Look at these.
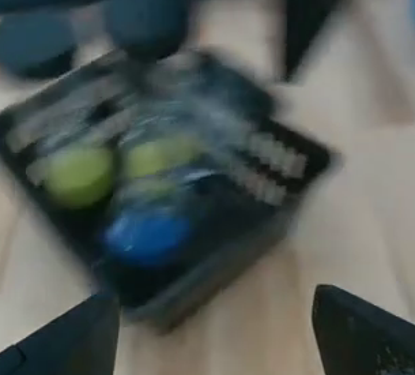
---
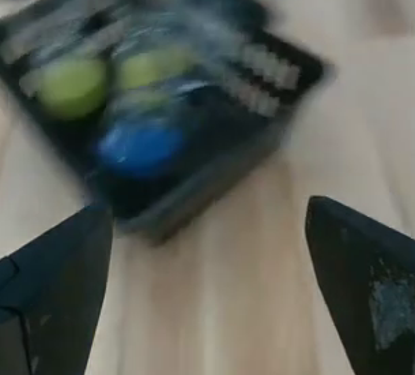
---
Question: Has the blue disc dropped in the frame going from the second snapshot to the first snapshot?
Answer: Yes.

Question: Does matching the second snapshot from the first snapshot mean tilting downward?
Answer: Yes.

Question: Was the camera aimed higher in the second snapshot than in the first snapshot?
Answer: No.

